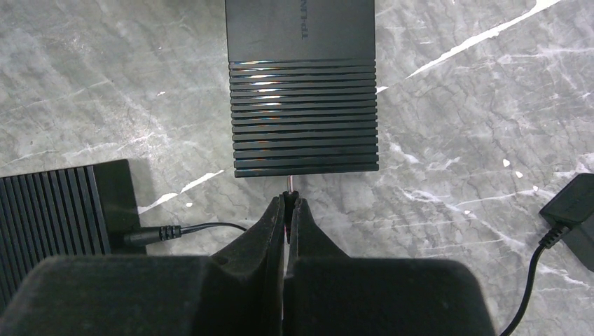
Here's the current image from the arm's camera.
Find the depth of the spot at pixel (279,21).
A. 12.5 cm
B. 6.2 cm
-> A
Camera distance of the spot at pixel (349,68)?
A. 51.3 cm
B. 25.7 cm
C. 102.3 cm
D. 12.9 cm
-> D
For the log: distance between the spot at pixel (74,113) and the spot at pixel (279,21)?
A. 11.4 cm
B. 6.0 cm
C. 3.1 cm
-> A
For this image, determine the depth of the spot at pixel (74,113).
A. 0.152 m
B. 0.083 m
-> A
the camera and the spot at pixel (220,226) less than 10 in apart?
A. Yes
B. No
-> A
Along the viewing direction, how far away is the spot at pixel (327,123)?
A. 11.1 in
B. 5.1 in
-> B
